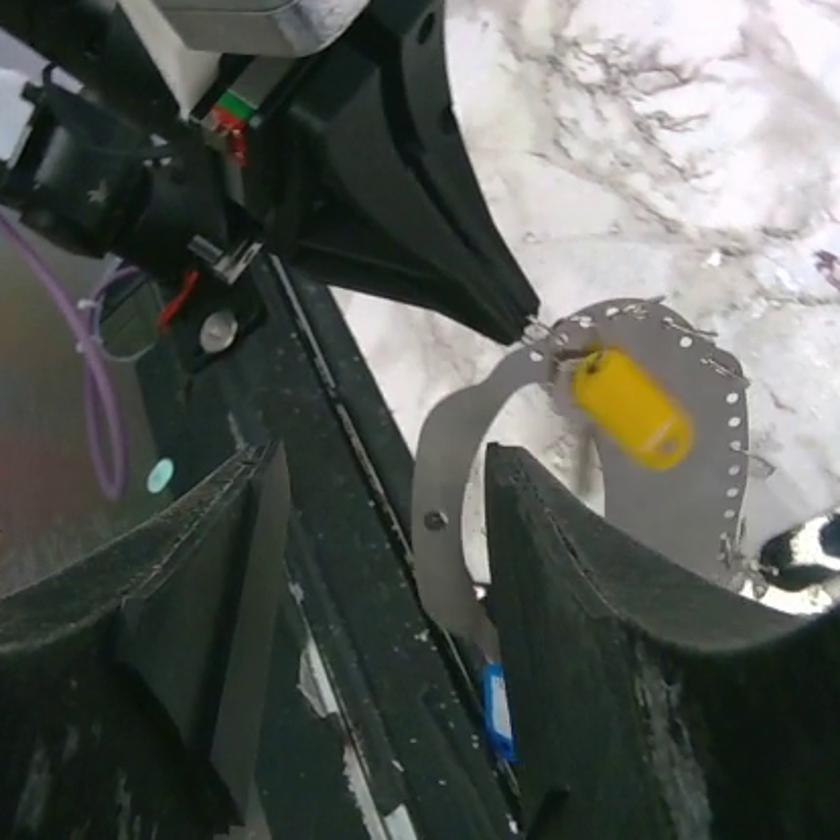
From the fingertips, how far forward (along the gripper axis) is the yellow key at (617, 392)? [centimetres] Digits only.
7.5

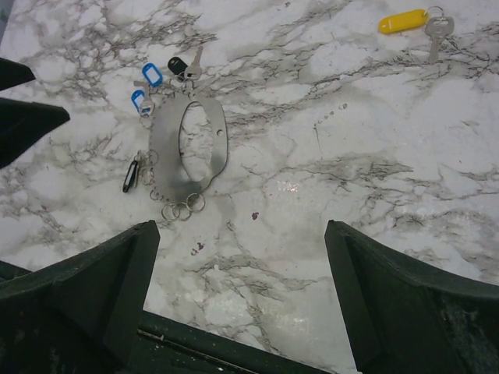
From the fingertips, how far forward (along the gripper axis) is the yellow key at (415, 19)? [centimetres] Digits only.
26.7

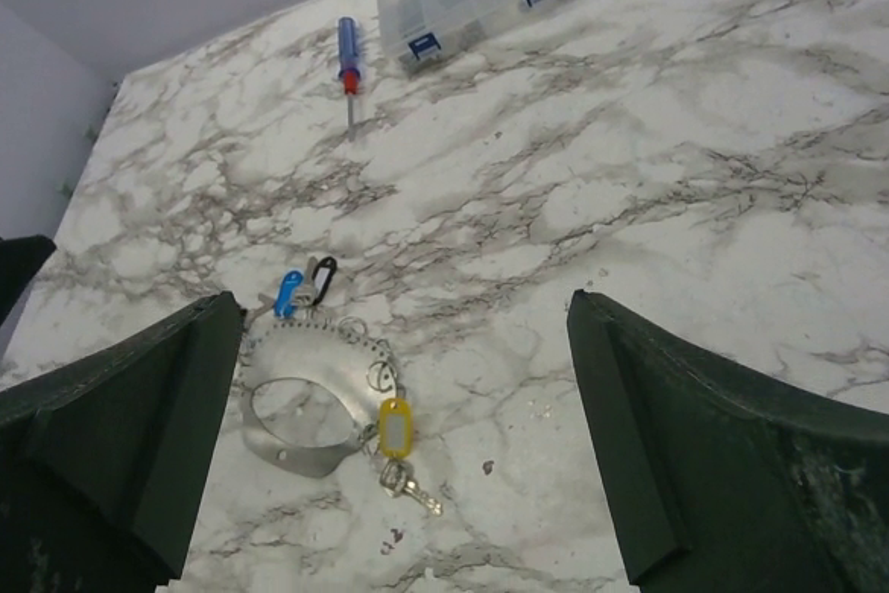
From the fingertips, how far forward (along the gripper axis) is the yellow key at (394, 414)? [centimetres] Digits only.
9.3

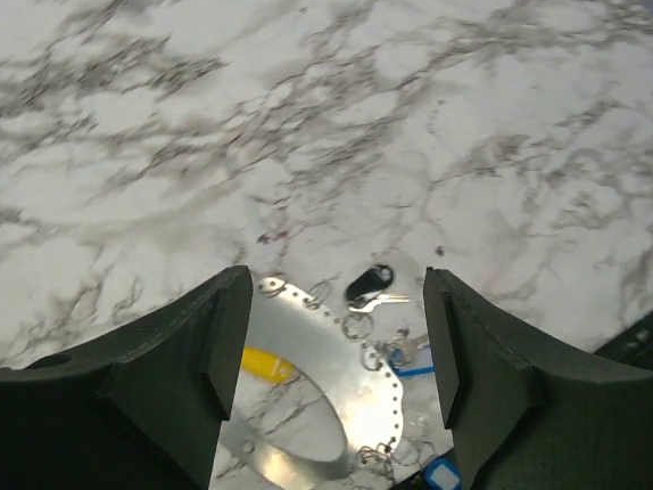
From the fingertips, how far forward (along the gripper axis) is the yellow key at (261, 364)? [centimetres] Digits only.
4.8

